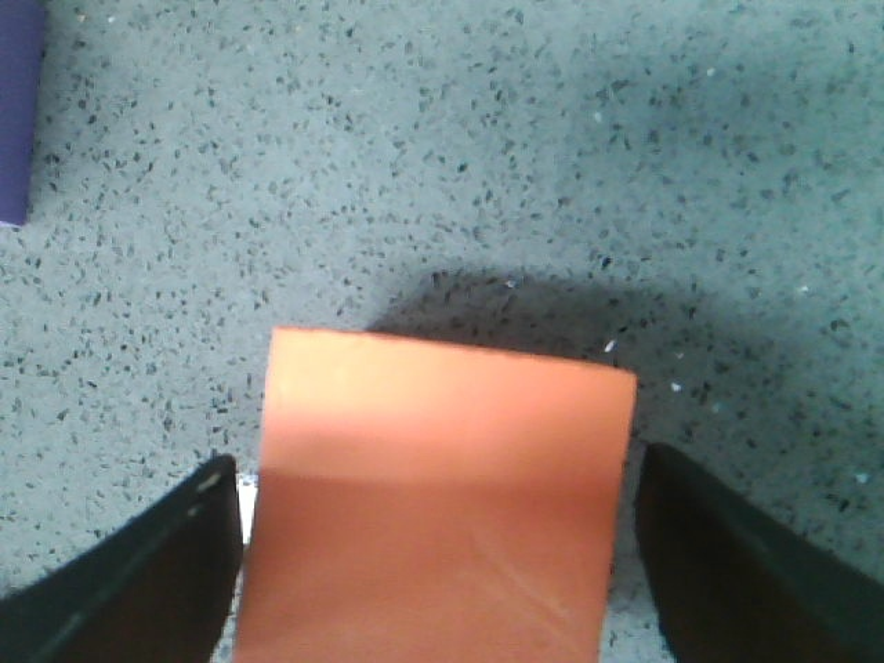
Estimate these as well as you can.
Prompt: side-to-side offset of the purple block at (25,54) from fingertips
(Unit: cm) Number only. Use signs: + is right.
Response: -11.1

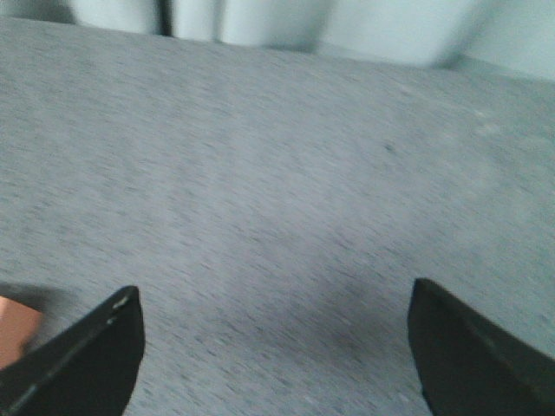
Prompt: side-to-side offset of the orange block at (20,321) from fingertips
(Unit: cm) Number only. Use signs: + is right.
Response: -17.8

